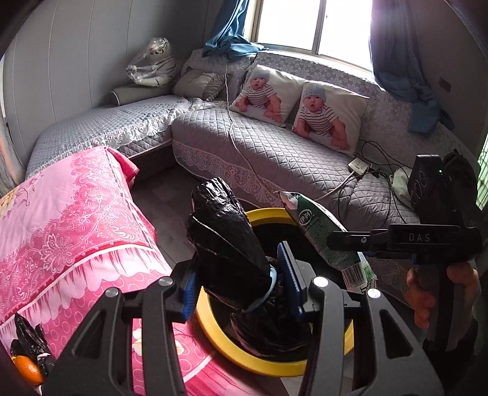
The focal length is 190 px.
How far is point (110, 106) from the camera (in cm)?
116.3
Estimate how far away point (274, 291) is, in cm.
9.5
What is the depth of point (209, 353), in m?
0.155
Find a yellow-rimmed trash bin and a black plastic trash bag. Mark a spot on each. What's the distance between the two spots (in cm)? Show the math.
Yellow-rimmed trash bin: pixel (273, 226), depth ≈ 33.1 cm
Black plastic trash bag: pixel (234, 267), depth ≈ 9.3 cm
Gap in the image plane ≈ 6.0 cm
Depth gap = 33.1 − 9.3 = 23.8 cm
Straight-line distance = √(gap in the image plane² + depth gap²) = √(6.0² + 23.8²) = 24.5 cm
